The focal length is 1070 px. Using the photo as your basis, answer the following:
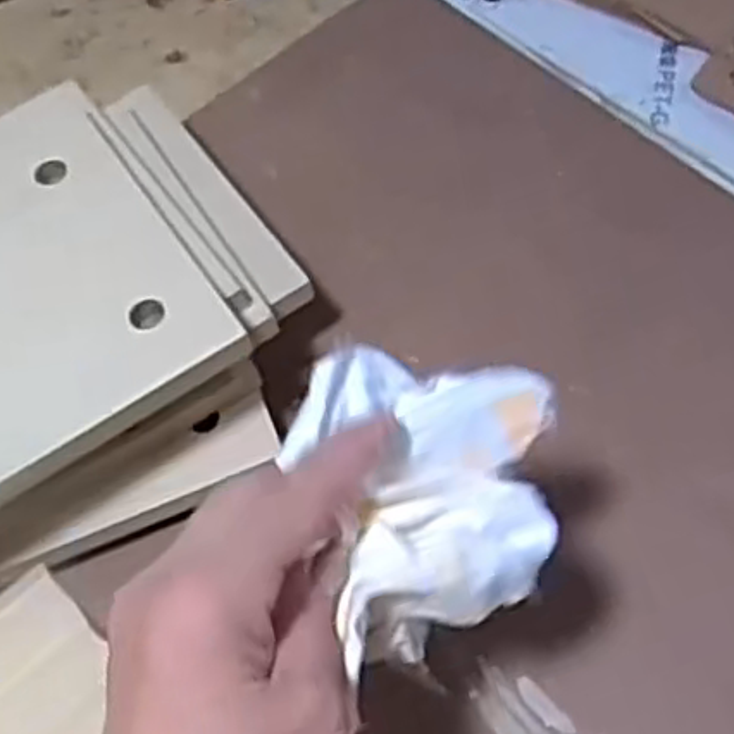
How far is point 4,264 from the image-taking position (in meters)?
0.47

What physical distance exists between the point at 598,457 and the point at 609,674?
3.95 inches

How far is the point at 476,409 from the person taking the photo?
0.34m

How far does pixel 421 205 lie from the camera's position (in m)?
0.58

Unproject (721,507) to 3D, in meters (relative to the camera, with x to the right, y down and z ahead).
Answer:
(0.163, 0.065, 0.483)

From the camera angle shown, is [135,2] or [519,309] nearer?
[519,309]

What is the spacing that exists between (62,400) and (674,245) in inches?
12.04

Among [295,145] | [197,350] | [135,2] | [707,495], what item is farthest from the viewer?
[135,2]

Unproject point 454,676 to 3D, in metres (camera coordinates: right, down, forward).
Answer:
(0.038, 0.133, 0.457)

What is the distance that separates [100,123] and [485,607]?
318 mm

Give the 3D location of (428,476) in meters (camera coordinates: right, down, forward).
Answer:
(0.019, 0.034, 0.334)

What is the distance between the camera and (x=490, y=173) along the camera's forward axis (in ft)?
1.90

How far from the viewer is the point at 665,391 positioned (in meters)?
0.51

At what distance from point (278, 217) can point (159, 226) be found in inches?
5.55

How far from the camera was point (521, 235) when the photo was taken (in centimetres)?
55.0

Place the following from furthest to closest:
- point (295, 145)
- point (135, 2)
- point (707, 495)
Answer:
point (135, 2) > point (295, 145) > point (707, 495)

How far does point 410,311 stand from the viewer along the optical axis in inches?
21.55

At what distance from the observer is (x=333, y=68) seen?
65.0 cm

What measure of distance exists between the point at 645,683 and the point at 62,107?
380mm

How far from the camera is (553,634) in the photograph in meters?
0.46

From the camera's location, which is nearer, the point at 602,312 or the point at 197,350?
the point at 197,350

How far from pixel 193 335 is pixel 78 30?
35.3 cm

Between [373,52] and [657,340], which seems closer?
[657,340]
